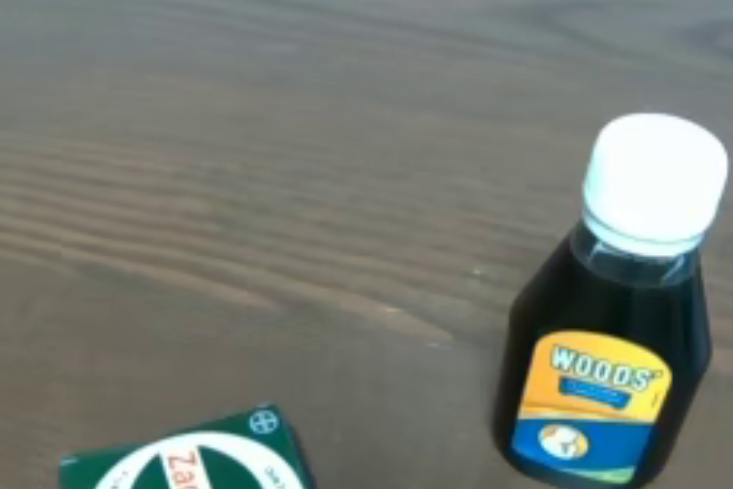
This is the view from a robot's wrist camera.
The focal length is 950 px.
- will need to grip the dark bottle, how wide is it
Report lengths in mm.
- The dark bottle: about 46 mm.
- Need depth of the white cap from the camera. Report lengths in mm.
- The depth is 215 mm.
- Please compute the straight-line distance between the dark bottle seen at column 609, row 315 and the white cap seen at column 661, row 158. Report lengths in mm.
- roughly 42 mm
